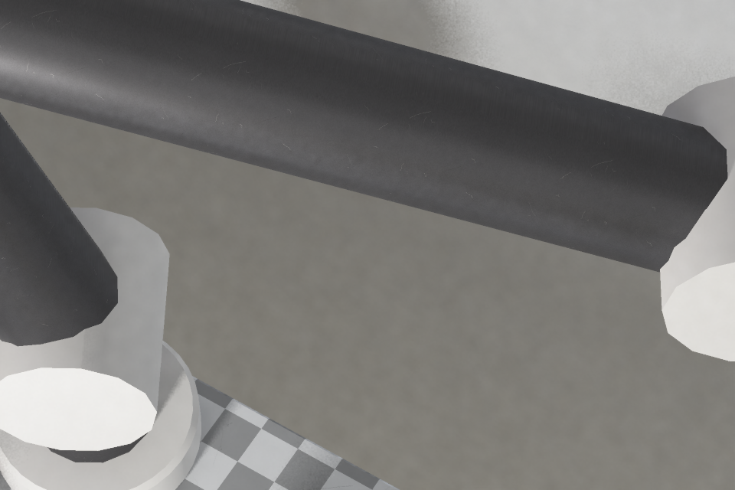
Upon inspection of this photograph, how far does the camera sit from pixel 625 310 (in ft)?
6.501

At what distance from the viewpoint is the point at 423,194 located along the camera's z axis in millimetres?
1286

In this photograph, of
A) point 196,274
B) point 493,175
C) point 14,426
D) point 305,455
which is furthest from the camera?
point 196,274

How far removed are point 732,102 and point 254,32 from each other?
25.8 centimetres

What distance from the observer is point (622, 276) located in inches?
76.59

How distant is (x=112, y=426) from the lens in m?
1.549

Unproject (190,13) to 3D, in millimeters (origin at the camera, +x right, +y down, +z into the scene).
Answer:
(-90, -117, 1258)

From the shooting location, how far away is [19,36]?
48.80 inches

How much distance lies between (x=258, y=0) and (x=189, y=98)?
690mm

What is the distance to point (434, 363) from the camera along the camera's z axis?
223.1cm

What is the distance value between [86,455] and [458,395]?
0.685 metres

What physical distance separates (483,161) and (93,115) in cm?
20.1

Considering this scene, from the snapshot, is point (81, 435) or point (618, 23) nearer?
point (81, 435)

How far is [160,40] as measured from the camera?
1249 mm

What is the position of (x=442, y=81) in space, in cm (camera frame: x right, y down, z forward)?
(3.8, -8.4, 127.7)

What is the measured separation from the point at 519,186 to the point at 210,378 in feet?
4.198

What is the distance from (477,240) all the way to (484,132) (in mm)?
756

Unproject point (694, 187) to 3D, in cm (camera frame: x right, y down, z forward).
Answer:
(17.0, -3.0, 129.0)

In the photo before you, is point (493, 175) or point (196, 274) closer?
point (493, 175)

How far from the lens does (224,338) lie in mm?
2436

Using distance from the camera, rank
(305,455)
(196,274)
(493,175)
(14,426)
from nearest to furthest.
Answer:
(493,175) → (14,426) → (305,455) → (196,274)

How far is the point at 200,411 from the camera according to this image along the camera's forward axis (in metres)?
1.673
